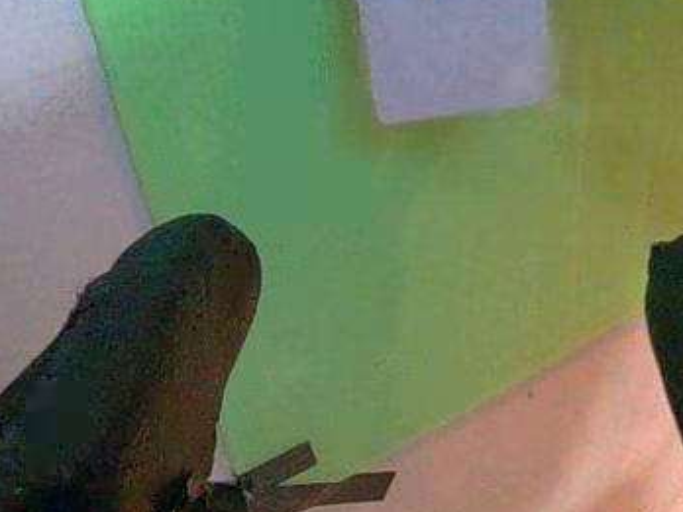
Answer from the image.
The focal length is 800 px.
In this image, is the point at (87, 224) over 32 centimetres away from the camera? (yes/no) No.
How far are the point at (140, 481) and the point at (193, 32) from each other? 15.0 centimetres.
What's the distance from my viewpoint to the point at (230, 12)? 19.8 centimetres.
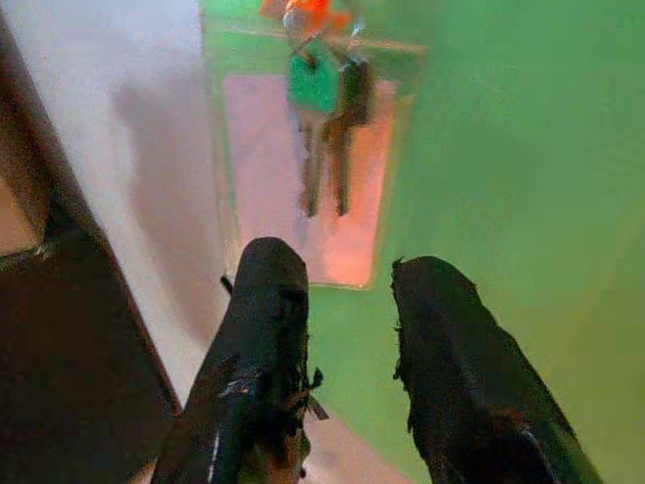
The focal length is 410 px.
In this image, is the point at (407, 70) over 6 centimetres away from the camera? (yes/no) Yes.
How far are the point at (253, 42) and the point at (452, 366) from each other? 13.0 centimetres.
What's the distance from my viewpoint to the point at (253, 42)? 14.6 centimetres.
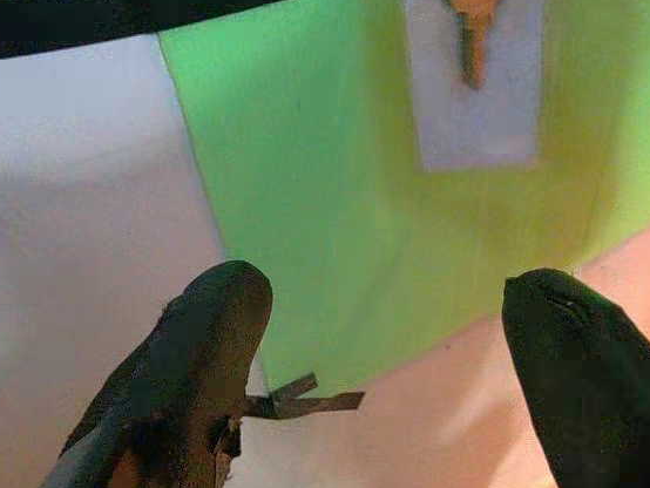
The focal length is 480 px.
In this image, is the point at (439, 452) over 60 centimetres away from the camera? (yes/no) No.
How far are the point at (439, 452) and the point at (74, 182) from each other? 42.1 centimetres.
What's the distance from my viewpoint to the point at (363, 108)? 21.3 centimetres.
